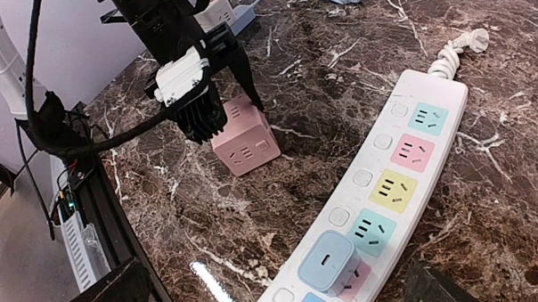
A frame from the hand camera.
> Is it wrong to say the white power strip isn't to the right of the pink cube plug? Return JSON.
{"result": "yes"}
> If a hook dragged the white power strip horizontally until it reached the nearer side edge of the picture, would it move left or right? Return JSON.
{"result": "right"}
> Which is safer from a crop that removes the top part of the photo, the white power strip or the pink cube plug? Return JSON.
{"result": "the white power strip"}
